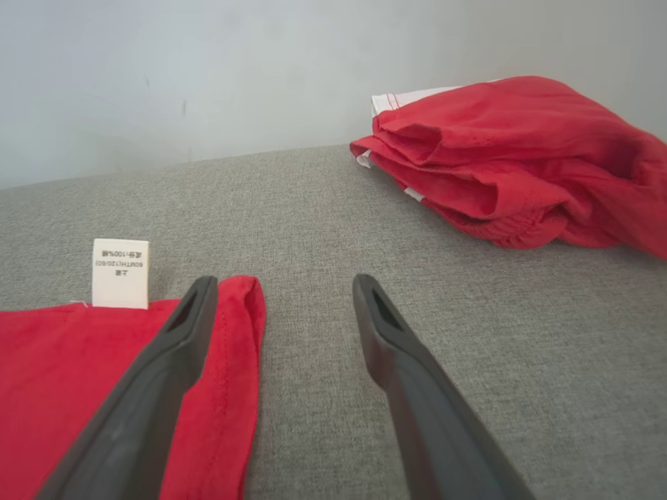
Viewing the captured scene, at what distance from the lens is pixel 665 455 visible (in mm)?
119

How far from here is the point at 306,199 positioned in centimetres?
21.4

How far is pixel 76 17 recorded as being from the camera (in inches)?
12.06

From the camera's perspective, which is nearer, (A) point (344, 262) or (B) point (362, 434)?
(B) point (362, 434)

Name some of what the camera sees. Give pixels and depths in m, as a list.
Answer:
- plain pale wall (60,84): 0.342 m

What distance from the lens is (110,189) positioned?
0.726ft

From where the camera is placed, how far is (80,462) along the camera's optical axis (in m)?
0.048

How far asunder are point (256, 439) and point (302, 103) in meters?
0.376

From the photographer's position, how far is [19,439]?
0.334ft

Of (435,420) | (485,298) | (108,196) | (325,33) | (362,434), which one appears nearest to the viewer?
(435,420)

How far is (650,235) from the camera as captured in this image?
6.40 inches

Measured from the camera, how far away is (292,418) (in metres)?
0.118

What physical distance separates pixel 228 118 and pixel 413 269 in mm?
330

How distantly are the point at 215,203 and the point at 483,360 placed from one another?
166 mm

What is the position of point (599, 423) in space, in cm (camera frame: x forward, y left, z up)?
(12.5, -9.2, -6.0)

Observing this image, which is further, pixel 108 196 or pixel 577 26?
pixel 577 26

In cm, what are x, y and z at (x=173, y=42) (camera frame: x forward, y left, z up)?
(33.7, 16.7, 21.9)

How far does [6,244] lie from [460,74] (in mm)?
453
